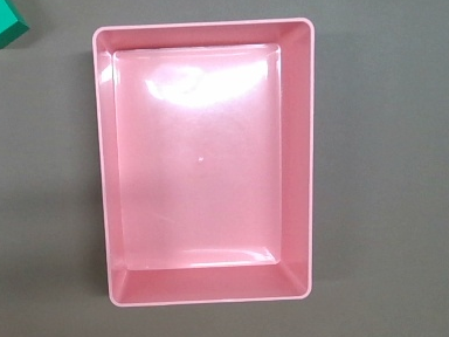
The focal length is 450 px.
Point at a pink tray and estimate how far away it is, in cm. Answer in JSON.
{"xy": [206, 104], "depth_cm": 60.1}
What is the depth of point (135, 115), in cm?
60.5
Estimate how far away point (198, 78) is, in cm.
59.6
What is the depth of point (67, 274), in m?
0.640
